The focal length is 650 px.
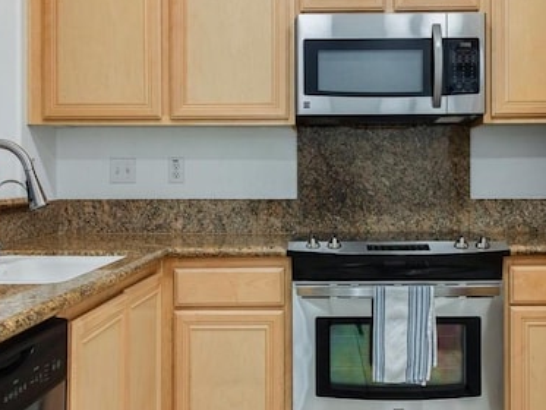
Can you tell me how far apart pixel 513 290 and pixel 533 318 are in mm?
127

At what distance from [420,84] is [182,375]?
142 cm

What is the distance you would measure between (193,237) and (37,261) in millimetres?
711

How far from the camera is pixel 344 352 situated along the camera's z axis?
233 cm

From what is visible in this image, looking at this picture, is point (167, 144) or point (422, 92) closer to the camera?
point (422, 92)

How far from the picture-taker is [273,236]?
9.25ft

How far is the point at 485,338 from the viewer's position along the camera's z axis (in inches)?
90.5

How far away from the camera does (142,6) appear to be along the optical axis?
2.67 meters

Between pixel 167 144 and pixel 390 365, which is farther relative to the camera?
pixel 167 144

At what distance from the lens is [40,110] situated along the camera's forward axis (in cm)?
272

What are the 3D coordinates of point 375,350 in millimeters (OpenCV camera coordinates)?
(361, 512, 2254)

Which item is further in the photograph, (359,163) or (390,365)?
(359,163)

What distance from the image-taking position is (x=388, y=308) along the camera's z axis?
7.41ft

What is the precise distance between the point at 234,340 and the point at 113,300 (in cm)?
69

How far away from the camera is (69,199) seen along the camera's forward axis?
3.00 meters

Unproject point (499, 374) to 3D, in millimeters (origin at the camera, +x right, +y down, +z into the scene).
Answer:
(823, 613, 2297)

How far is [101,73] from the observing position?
2699 millimetres

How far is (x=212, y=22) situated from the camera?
2.65 meters

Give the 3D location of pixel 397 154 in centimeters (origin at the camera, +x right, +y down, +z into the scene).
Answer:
(56, -23, 288)

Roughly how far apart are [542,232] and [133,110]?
1844 millimetres

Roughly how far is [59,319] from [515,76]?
6.48 ft
